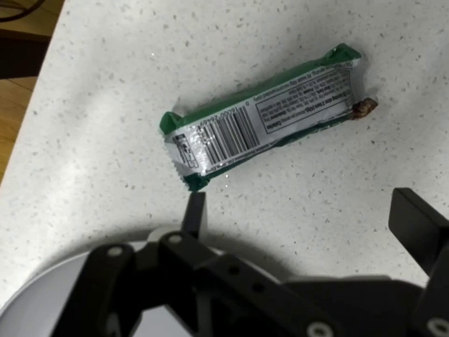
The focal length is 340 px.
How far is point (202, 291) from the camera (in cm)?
9.5
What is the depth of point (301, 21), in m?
0.21
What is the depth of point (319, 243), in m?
0.26
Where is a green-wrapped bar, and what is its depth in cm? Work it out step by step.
Pixel: (264, 115)
Edge pixels: (169, 156), (353, 84)
Apparent size = √((353 - 169)² + (156 - 84)²) = 198 px
Actual size ≈ 12.3 cm
Depth = focal length × actual size / apparent size = 340 × 12.3 / 198 = 21.1 cm
